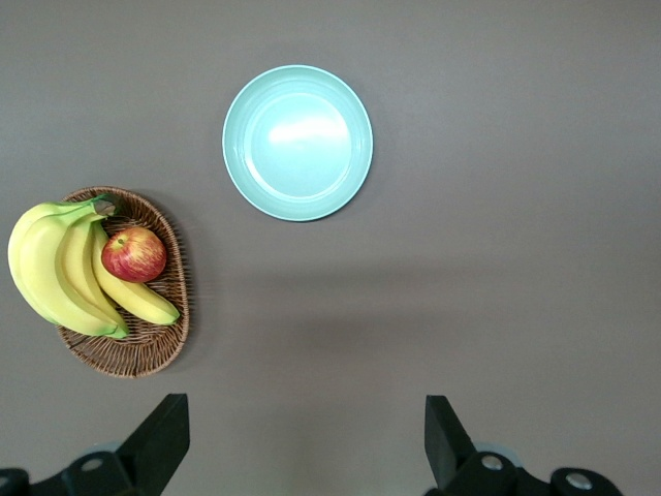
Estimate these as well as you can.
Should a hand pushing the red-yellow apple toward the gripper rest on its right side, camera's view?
no

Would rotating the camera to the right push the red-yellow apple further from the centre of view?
yes

